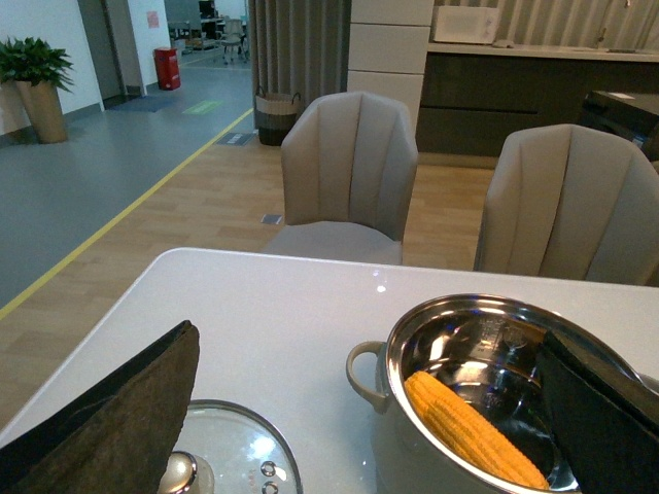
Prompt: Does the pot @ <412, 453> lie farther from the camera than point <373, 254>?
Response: no

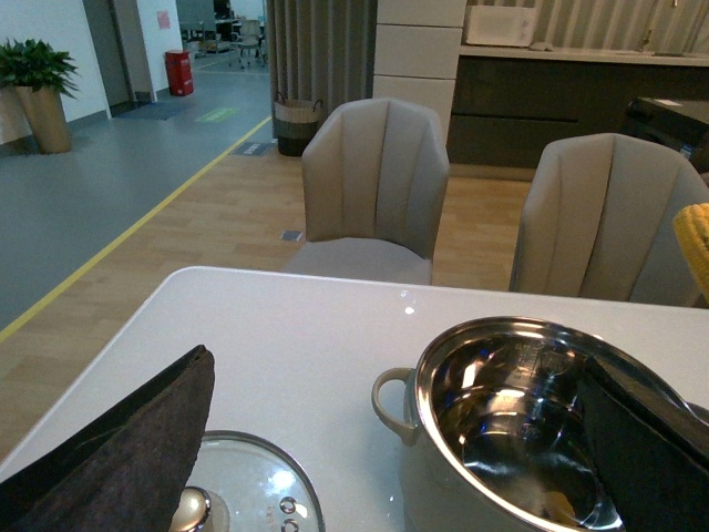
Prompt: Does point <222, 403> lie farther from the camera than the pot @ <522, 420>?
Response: yes

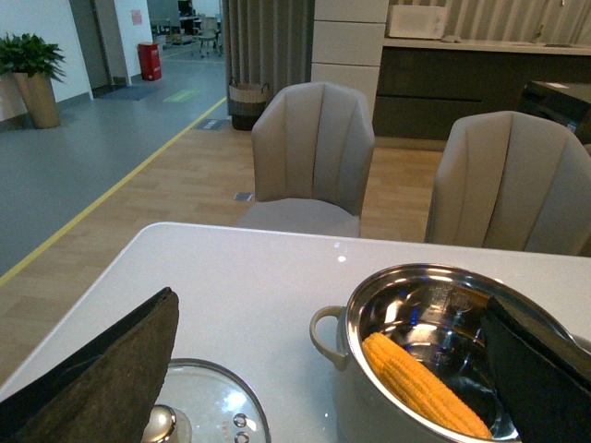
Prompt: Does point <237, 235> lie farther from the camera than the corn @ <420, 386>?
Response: yes

